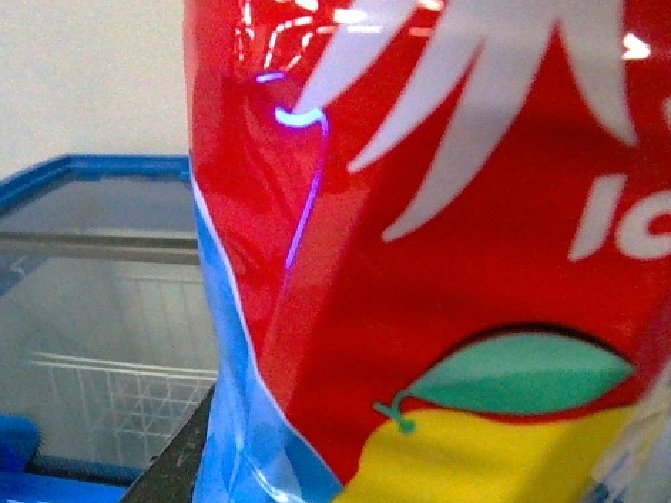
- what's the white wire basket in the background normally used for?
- it's normally used for holding and organizing items.
- Is pixel <593, 150> more than 0.03 meters from where the picture was taken? (yes/no)
- yes
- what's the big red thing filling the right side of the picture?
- it's a shiny plastic package with a yellow fruit and a green leaf printed on it.
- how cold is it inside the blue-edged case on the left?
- can't tell from a photo
- I want to know how far the point @ <440, 245> is from the camera.
- 0.054 meters
- Estimate the camera's range to pixel <408, 364>.
- 0.057 meters
- quick q: pixel <617, 408> under 0.1 meters from the cam? (yes/no)
- yes
